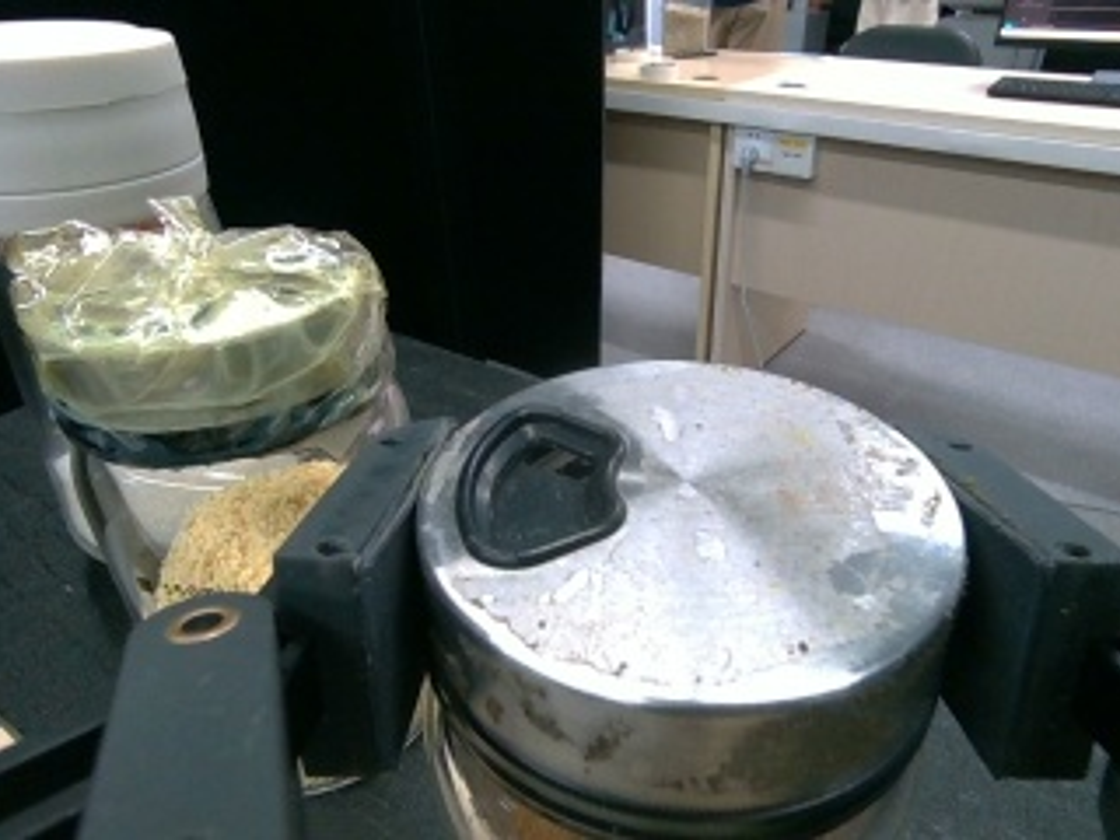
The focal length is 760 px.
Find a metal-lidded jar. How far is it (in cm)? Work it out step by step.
Location: (694, 533)
Endpoints: (432, 598), (957, 598)
Size in pixels = 957 - 432 = 525 px
Real size ≈ 4.9 cm
Distance = focal length × real size / size in pixels = 760 × 4.9 / 525 = 7.1 cm
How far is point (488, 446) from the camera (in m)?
0.09
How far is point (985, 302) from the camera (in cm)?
141.3
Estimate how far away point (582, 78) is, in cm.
124.9
